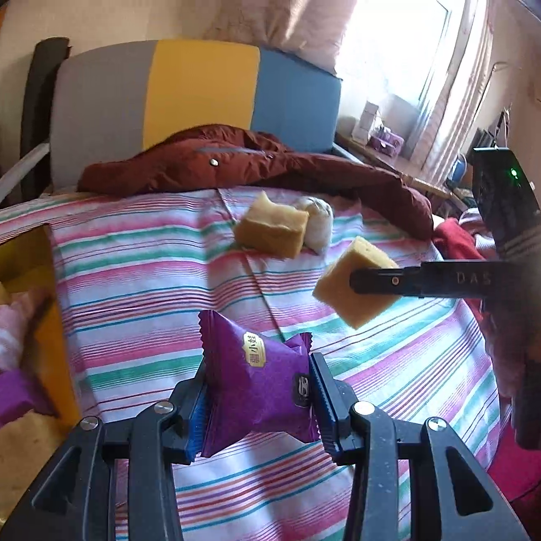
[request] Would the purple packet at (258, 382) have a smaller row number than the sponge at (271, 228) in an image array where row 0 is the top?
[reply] no
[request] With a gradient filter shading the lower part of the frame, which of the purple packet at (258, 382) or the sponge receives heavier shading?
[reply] the purple packet
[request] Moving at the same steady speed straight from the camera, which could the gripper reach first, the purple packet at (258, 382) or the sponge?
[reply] the purple packet
